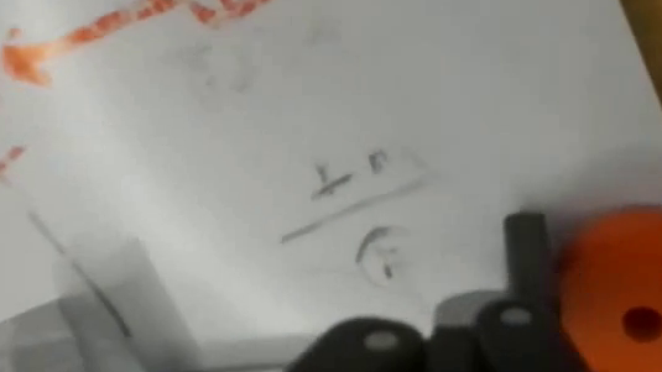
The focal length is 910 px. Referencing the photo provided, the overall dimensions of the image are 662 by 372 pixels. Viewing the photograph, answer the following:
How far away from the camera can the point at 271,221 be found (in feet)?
0.616

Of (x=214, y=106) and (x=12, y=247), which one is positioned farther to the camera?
(x=12, y=247)

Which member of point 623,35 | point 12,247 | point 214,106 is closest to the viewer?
point 623,35

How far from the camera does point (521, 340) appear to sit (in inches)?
4.66

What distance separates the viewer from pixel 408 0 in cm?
15.9

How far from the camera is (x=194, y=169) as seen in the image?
0.610 feet

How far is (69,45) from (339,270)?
0.067 m

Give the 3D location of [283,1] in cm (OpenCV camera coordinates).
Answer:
(-0.8, -3.3, 16.5)

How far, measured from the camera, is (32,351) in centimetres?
21.4

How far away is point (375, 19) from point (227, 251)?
0.061 m

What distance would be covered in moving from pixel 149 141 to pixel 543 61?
7.9 cm

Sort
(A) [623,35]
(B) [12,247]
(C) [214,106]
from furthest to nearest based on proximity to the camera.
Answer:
1. (B) [12,247]
2. (C) [214,106]
3. (A) [623,35]

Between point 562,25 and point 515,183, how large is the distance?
0.033 m

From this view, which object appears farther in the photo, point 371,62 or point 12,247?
point 12,247

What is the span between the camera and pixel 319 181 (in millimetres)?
181

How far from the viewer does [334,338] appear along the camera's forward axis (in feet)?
0.399

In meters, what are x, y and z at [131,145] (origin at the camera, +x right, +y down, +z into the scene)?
(-0.038, -0.008, 0.187)

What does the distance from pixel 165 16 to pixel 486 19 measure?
2.32 inches

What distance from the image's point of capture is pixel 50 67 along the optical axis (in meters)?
0.182

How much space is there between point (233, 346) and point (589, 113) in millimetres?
94

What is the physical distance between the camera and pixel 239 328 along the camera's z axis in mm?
202

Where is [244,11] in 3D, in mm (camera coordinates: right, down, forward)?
(-15, -32, 168)
